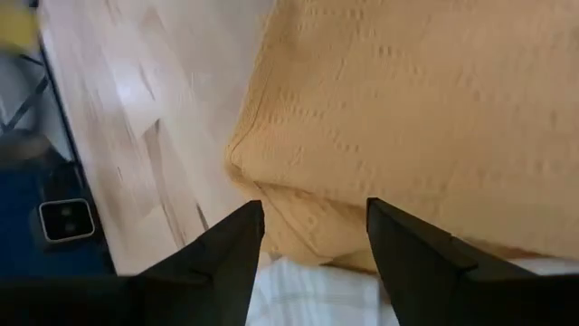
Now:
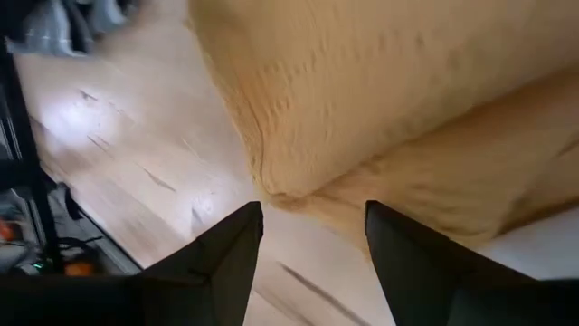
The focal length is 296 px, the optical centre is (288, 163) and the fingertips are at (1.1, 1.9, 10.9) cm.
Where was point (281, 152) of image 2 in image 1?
[257, 147]
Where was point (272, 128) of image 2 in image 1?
[262, 126]
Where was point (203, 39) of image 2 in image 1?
[266, 39]
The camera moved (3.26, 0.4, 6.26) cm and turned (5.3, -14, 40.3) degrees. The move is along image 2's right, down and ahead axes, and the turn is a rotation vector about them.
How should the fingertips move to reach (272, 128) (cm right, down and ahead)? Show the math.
Same point in image 1: (262, 126)
Lens distortion: small
Without the rotation = (262, 126) rotated by (-5.3, 14, -40.3) degrees = (320, 152)
Parallax in x = 320 - 272 = 48 px
Pixels from centre = 320 - 288 = 32 px
Depth = (focal length · move right - pixels from centre · move ahead) / parallax = (296 · 3.26 - 32 · 6.26) / 48 = (964.96 - 200.32) / 48 = 764.64 / 48 = 15.9 cm
Right of the camera = (x - centre x) · depth / focal length = (272 - 288) · 15.9 / 296 = -0.9 cm
Down from the camera = (y - centre y) · depth / focal length = (128 - 163) · 15.9 / 296 = -1.9 cm
Offset = (right, down, depth) - fingertips = (-0.9, -1.9, 15.9) - (1.1, 1.9, 10.9) = (-2.0, -3.8, 5.0) cm
Is that point where the fingertips would close? no
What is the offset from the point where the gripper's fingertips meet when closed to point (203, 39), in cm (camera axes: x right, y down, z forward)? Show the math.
Same point in image 1: (266, 39)
Lens distortion: small
Without the rotation = (266, 39) rotated by (-5.3, 14, -40.3) degrees = (270, 88)
Parallax in x = 270 - 203 = 67 px
Pixels from centre = 270 - 288 = -18 px
Depth = (focal length · move right - pixels from centre · move ahead) / parallax = (296 · 3.26 - (-18) · 6.26) / 67 = (964.96 - (-112.68)) / 67 = 1077.64 / 67 = 16.1 cm
Right of the camera = (x - centre x) · depth / focal length = (203 - 288) · 16.1 / 296 = -4.6 cm
Down from the camera = (y - centre y) · depth / focal length = (39 - 163) · 16.1 / 296 = -6.7 cm
Offset = (right, down, depth) - fingertips = (-4.6, -6.7, 16.1) - (1.1, 1.9, 10.9) = (-5.7, -8.6, 5.2) cm
Is that point where the fingertips would close? no
